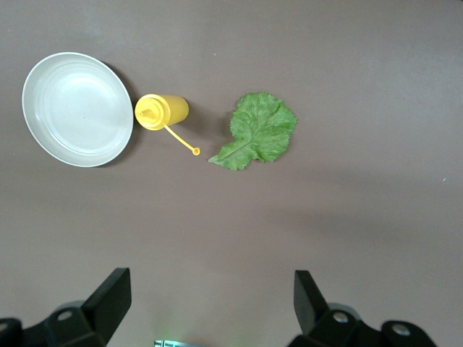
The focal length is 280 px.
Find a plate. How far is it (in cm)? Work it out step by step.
Location: (77, 110)
Opposite edges: (77, 53), (77, 165)
Size in the image = 165 − 53 = 112 px
True size ≈ 19.9 cm
Distance from the camera = focal length × true size ÷ size in the image = 280 × 19.9 ÷ 112 = 49.8 cm
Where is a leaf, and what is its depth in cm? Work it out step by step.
Location: (262, 123)
Opposite edges: (239, 169), (276, 98)
Size in the image = √((276 − 239)² + (169 − 98)²) = 80 px
True size ≈ 14.4 cm
Distance from the camera = focal length × true size ÷ size in the image = 280 × 14.4 ÷ 80 = 50.4 cm
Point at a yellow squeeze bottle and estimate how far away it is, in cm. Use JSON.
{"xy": [156, 111], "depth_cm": 36.1}
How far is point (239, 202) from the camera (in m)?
0.55
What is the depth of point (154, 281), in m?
0.61
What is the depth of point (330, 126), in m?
0.50
